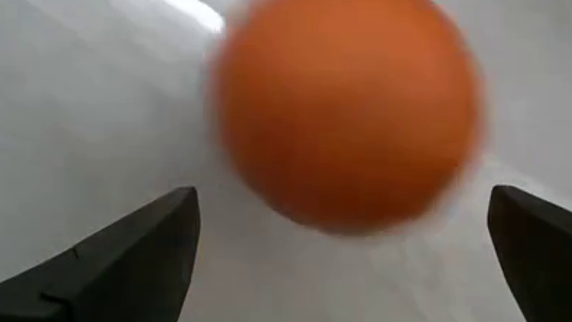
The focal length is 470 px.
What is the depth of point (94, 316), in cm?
6.5
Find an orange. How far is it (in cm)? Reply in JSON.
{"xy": [348, 96], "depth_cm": 11.0}
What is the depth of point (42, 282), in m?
0.06
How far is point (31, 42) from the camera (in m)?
0.16
